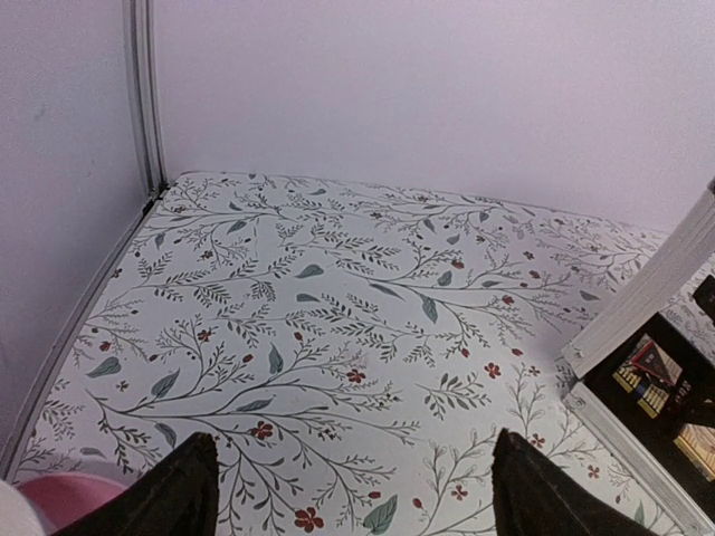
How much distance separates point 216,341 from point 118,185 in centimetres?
30.0

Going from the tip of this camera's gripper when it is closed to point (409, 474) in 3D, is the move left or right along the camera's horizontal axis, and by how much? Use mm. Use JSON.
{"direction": "right", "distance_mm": 40}

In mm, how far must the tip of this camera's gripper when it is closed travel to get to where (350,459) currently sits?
182

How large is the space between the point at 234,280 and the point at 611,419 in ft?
1.25

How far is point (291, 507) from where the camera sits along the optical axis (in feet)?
0.72

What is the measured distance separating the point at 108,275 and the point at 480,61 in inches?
20.87

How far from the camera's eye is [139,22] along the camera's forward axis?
37.4 cm

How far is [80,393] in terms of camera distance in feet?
0.82

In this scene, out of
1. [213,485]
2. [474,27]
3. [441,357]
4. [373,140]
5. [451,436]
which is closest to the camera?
[213,485]

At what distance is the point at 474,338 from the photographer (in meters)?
0.35

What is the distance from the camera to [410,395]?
0.30 metres

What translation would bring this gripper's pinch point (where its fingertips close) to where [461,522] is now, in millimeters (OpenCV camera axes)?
(76, 131, 125)

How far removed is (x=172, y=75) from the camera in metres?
0.45

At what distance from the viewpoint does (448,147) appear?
530 mm

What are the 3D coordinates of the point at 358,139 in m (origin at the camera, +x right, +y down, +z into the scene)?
(0.006, -0.176, 0.521)

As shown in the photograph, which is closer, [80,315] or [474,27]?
[80,315]

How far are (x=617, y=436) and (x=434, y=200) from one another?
0.40m

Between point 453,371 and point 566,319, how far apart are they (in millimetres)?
173

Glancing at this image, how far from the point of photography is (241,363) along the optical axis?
0.30 meters

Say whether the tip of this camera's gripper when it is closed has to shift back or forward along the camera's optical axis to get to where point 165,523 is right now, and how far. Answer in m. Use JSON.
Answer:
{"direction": "back", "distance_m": 0.032}

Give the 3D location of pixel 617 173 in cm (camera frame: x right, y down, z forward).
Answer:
(45.9, -15.6, 54.3)

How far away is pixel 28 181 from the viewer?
269 millimetres

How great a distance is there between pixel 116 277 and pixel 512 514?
1.341ft

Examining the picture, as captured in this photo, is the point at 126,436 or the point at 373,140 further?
the point at 373,140

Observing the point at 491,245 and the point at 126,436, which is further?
the point at 491,245

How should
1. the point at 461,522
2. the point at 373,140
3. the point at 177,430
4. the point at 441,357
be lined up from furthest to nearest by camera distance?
the point at 373,140 → the point at 441,357 → the point at 177,430 → the point at 461,522

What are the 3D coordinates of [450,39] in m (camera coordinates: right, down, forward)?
(0.126, -0.291, 0.427)
